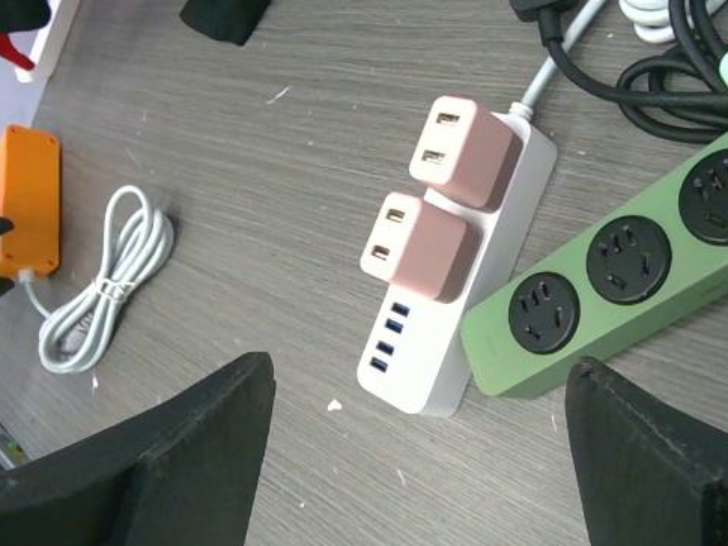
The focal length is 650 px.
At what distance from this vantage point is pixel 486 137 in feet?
0.950

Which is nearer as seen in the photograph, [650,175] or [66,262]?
[650,175]

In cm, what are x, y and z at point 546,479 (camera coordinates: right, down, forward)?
(8.7, 9.8, 30.0)

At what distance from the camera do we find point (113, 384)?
55.8 centimetres

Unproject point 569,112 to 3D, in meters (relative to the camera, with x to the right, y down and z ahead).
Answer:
(0.108, -0.084, 0.334)

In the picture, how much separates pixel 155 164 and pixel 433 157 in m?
0.367

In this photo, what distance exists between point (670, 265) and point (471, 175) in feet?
0.310

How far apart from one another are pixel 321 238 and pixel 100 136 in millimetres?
347

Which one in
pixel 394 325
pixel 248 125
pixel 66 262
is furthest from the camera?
pixel 66 262

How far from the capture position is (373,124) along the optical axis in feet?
1.399

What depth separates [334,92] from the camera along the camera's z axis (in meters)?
0.458

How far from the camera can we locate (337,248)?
16.63 inches

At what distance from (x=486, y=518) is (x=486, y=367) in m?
0.078

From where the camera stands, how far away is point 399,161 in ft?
1.328

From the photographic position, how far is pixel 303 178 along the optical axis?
18.09 inches

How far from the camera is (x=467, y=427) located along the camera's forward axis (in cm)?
33.3

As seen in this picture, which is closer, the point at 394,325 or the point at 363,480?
the point at 394,325

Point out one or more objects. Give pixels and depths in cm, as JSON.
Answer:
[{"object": "long power strip", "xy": [679, 242], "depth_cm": 23.8}]
